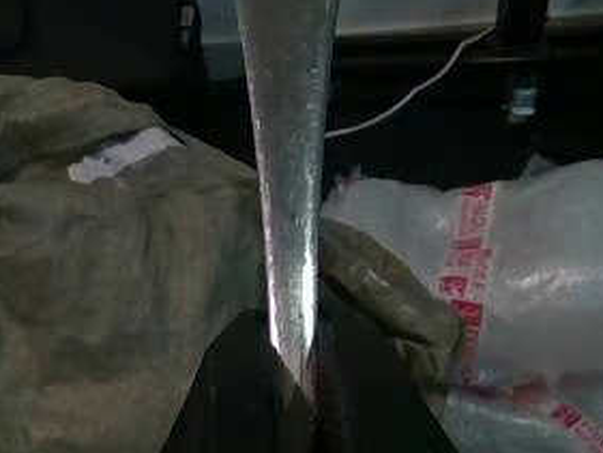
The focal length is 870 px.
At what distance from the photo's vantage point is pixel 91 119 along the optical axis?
0.786 meters

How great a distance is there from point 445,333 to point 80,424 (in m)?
0.311

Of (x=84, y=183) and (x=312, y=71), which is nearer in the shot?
(x=312, y=71)

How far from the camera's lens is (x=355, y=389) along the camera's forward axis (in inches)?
3.36

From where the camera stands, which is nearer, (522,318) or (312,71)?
(312,71)

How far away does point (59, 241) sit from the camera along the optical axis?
70.5cm

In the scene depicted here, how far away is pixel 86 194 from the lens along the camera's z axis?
0.743 meters

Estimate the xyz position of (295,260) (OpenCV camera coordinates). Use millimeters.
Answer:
(-1, 4, 98)

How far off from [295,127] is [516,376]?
943 mm

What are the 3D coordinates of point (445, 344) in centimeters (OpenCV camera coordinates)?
(11.8, 9.8, 75.9)

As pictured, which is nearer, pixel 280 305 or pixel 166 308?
pixel 280 305

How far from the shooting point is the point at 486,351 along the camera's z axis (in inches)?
38.36

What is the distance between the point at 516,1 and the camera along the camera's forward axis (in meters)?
1.561

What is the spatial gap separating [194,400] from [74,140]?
0.735m

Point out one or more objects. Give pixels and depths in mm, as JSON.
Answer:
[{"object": "shiny silver metal spoon", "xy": [288, 39], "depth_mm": 108}]

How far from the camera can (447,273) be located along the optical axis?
1001mm

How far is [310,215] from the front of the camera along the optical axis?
101 mm

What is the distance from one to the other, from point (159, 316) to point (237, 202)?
0.414 ft
